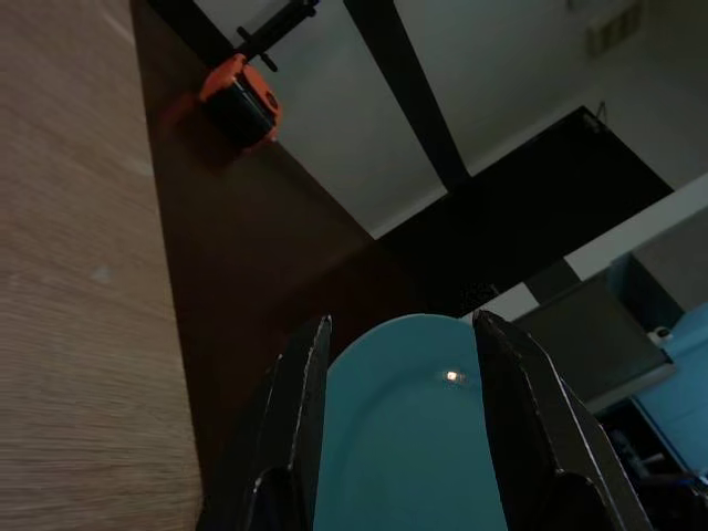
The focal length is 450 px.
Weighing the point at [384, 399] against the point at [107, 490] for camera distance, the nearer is the point at [107, 490].
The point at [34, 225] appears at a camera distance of eighteen centimetres.
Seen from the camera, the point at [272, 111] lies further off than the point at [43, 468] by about forty centimetres.
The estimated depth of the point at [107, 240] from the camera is twenty-two centimetres.
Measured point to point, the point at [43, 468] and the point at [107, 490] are two centimetres apart.
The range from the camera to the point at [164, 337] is twenty-two centimetres.
